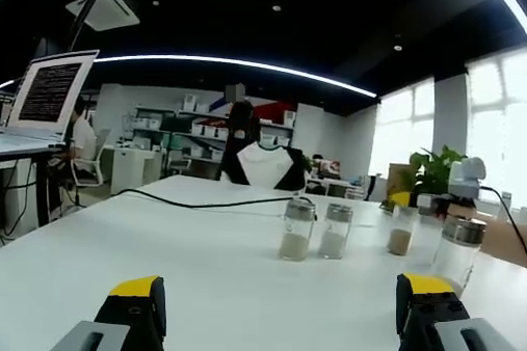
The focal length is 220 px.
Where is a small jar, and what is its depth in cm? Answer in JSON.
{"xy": [299, 215], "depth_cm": 32.1}
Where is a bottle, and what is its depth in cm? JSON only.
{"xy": [464, 234], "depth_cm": 16.2}
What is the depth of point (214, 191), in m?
0.797
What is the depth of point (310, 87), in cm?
465.0
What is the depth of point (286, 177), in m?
1.221
